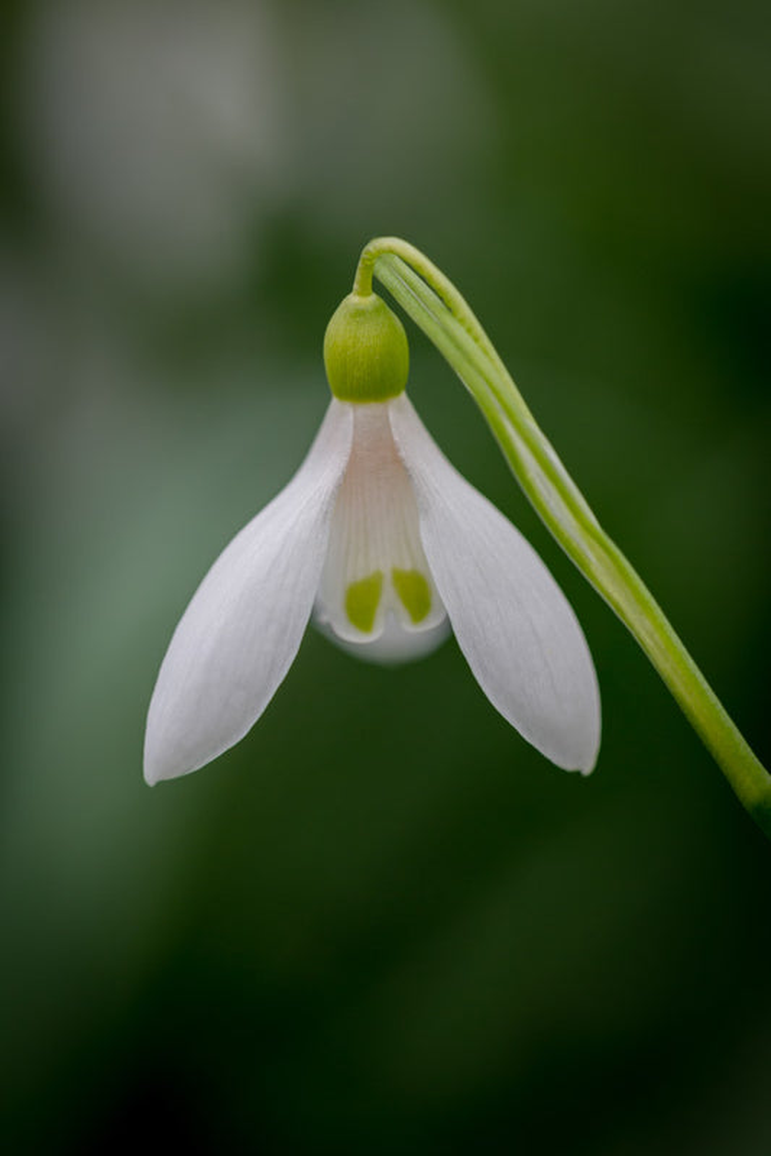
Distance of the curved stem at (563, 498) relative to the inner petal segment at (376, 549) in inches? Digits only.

0.6

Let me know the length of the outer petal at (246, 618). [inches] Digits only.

0.8

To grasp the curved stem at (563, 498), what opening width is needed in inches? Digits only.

0.1

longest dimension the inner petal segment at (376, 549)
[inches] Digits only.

0.6

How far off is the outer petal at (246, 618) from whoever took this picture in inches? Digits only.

4.2

